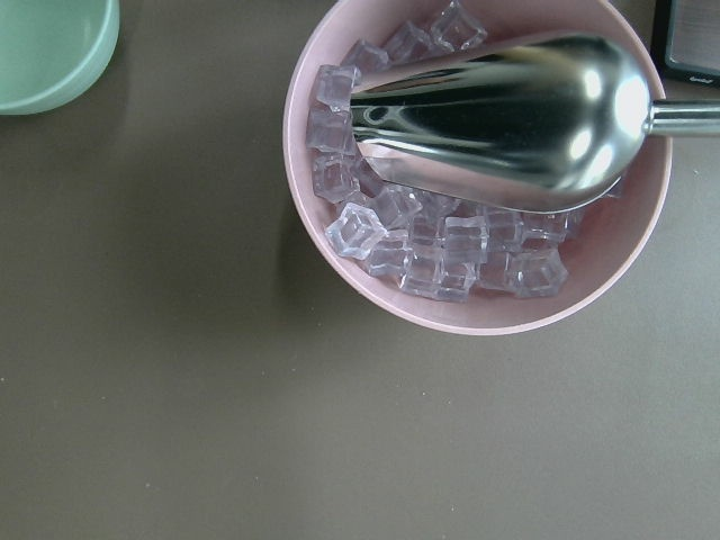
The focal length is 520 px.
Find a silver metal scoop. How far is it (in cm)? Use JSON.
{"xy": [533, 124], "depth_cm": 24.7}
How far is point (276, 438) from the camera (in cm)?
34.1
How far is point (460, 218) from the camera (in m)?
0.296
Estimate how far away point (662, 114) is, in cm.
25.0
